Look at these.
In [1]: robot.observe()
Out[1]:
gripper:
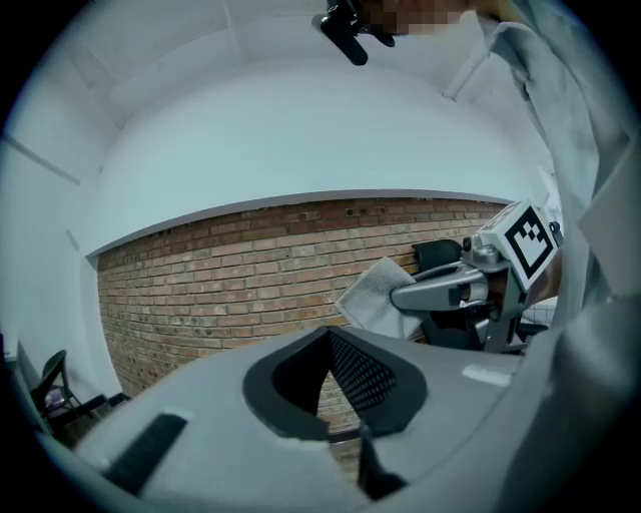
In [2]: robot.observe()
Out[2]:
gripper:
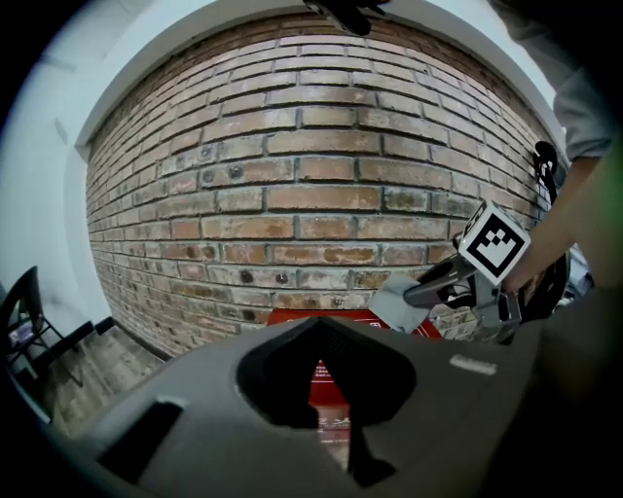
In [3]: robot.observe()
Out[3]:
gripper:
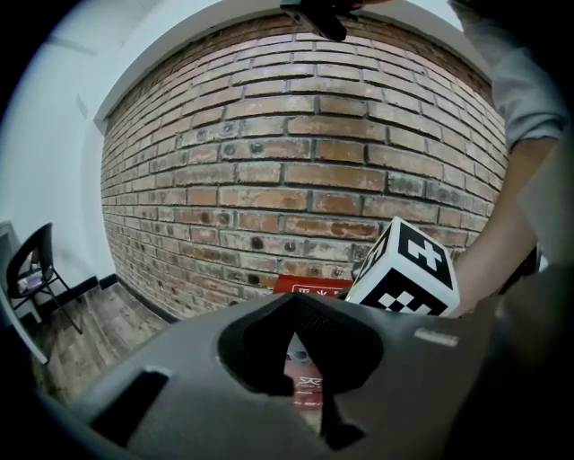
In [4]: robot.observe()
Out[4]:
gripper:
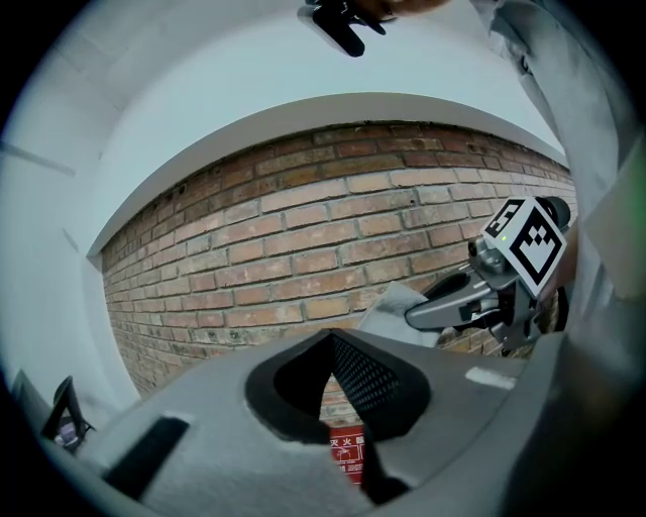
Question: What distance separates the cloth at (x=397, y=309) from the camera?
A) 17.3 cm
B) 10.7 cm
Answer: A

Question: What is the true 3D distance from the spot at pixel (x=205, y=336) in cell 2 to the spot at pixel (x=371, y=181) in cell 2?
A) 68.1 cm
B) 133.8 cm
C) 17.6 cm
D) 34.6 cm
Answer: A

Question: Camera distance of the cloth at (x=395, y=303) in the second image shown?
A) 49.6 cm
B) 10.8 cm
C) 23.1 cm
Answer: C

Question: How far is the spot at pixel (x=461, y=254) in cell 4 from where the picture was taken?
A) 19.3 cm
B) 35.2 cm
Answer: B

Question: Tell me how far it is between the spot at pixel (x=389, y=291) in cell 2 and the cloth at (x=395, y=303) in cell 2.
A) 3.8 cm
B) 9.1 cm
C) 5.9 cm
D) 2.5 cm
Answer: D

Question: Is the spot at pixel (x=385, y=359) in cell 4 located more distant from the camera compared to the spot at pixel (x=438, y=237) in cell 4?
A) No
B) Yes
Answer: A

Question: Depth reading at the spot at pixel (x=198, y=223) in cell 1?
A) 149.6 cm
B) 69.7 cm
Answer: B

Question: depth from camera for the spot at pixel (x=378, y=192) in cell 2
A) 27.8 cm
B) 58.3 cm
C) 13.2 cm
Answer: A

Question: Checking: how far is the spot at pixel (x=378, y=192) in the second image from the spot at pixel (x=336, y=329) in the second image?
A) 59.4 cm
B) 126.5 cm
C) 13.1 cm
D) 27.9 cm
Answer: D

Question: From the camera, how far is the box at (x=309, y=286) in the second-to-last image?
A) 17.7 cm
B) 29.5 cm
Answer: B

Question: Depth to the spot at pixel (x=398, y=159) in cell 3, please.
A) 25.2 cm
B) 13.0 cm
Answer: A

